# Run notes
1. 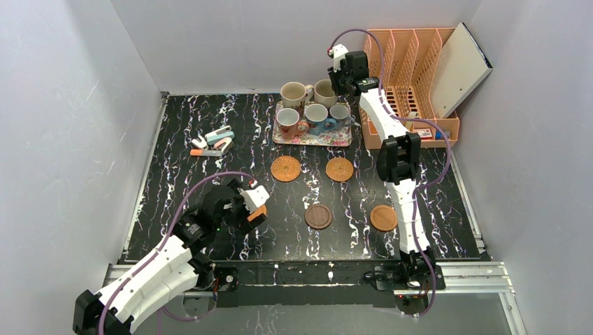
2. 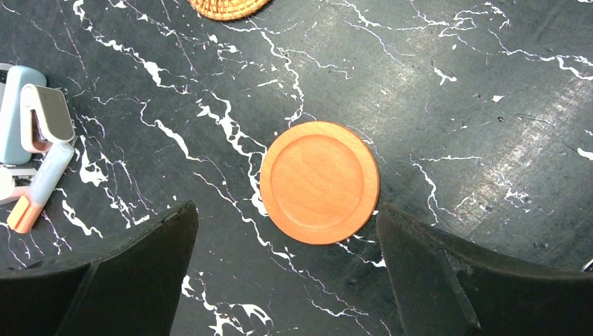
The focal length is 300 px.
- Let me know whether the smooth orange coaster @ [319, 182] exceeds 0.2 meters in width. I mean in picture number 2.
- no
